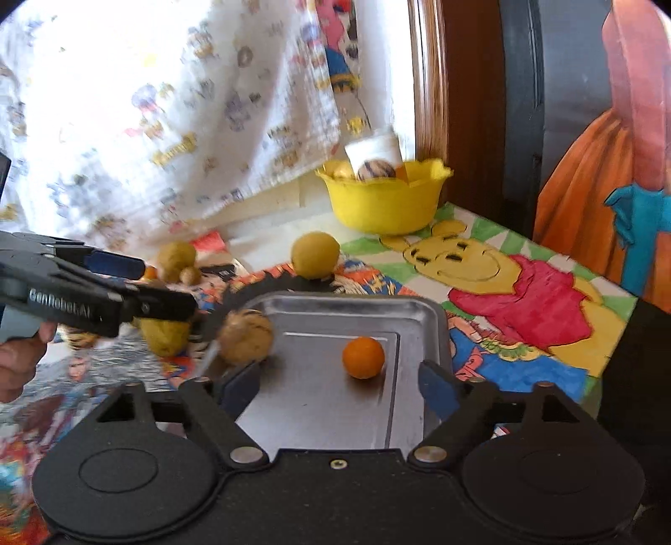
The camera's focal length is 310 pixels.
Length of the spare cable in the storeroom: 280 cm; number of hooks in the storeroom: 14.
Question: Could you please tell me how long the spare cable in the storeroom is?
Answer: The spare cable is 280 cm long.

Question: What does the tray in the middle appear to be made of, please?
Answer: Shiny grey metal

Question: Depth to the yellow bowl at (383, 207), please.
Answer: roughly 16.4 in

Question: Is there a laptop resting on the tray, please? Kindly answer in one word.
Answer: No

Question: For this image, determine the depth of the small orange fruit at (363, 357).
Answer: roughly 9.0 in

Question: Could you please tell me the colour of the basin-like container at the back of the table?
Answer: The container is yellow.

